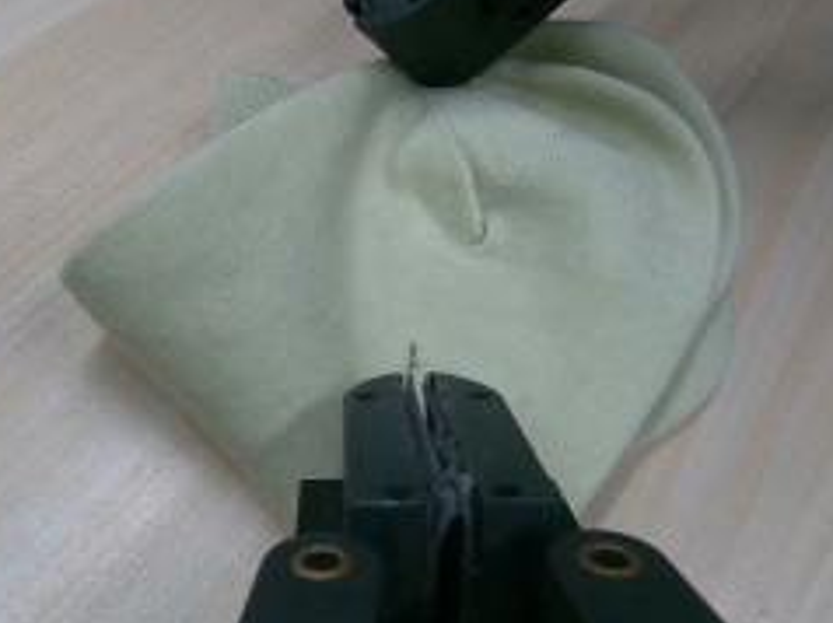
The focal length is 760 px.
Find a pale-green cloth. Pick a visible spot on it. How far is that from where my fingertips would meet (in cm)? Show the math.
Where the fingertips would meet: at (421, 435), depth ≈ 11.4 cm
Pale-green cloth: at (488, 222), depth ≈ 11.4 cm
Forward = object depth - fingertip depth = 11.4 - 11.4 = 0.0 cm
Right of the fingertips ≈ 1.0 cm
Down from the fingertips ≈ -3.2 cm
Distance = √(forward² + right² + down²) = √(0.0² + 1.0² + (-3.2)²) = 3.4 cm
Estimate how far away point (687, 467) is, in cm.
12.8
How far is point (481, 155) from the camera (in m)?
0.12
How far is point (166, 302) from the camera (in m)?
0.11
